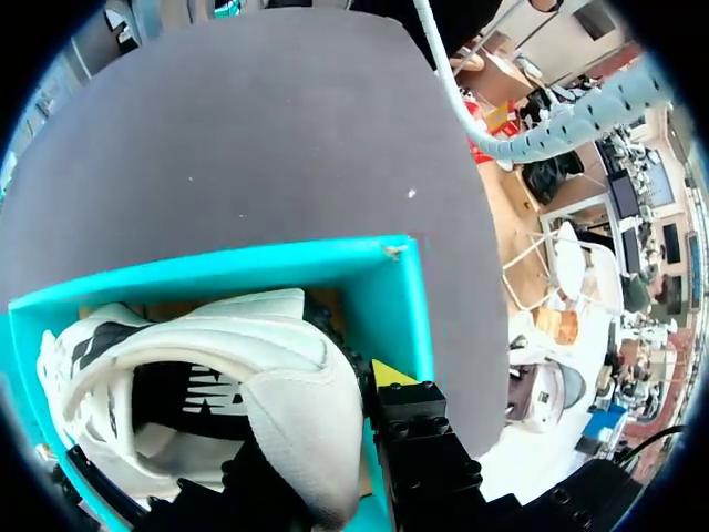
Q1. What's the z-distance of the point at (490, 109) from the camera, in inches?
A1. 55.7 inches

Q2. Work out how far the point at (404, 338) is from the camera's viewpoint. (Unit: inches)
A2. 3.8 inches

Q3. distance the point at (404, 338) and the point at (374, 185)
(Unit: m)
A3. 0.196 metres

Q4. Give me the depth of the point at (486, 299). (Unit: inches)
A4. 10.8 inches

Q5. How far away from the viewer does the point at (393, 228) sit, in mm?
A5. 249 millimetres

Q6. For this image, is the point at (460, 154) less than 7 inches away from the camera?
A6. no

